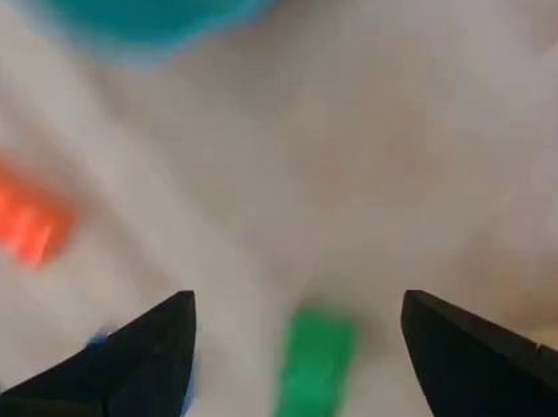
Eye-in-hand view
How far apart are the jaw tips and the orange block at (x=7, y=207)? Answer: approximately 0.181 metres
